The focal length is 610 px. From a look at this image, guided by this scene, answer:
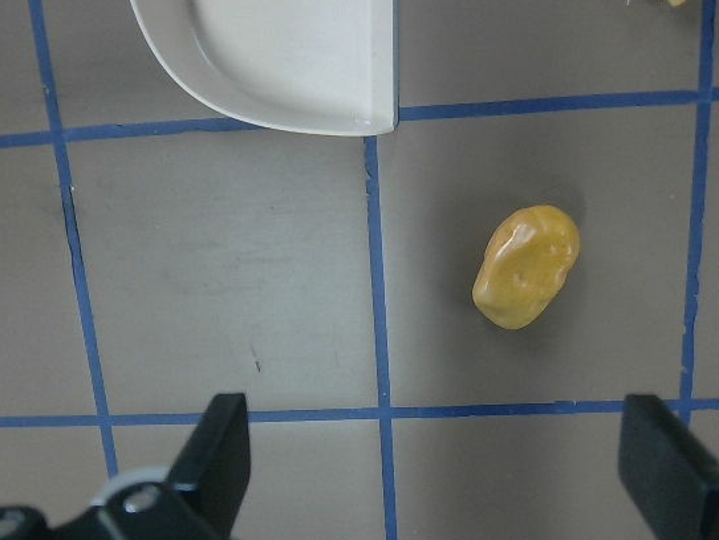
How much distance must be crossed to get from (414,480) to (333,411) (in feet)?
0.28

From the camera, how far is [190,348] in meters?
0.49

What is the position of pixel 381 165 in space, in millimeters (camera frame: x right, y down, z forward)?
(16, -78, 459)

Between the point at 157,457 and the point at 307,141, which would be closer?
the point at 307,141

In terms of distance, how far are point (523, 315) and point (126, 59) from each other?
0.34m

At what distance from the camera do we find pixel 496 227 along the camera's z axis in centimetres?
45.9

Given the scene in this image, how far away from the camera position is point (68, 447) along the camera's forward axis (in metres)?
0.51

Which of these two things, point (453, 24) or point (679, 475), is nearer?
point (679, 475)

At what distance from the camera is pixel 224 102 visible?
45.3 cm

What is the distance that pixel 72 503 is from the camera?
1.705 feet

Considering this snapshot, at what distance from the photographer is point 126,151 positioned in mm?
472

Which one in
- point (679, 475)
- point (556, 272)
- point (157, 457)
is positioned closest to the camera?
point (679, 475)

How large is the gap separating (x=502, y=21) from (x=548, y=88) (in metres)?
0.06

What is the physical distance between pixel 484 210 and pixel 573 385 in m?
0.15

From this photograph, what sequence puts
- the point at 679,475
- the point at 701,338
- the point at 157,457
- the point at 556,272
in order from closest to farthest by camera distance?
the point at 679,475
the point at 556,272
the point at 701,338
the point at 157,457

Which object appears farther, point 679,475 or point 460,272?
point 460,272

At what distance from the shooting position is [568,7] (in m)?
0.43

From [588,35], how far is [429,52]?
0.11 m

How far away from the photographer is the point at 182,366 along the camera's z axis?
49.4cm

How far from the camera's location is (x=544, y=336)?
468mm

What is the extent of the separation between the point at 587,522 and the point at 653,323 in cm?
17.0

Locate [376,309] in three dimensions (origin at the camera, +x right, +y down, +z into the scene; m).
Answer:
(0.013, 0.031, 0.475)

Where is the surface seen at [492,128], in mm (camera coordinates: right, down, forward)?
(98, -105, 448)
